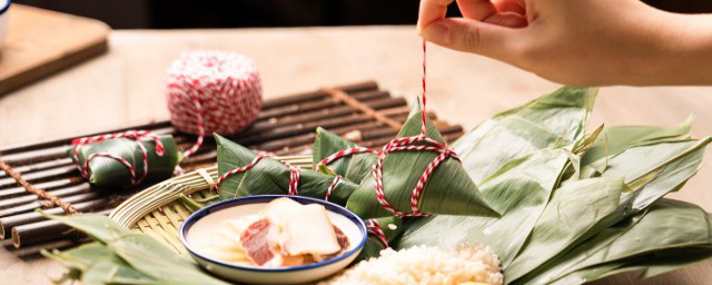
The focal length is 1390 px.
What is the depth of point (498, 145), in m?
0.986
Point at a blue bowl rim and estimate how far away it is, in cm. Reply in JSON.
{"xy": [267, 199], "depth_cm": 90.9}
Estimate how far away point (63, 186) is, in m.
1.040
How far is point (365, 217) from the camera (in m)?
0.905
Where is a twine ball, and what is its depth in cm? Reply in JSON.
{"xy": [213, 92], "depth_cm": 112.1}
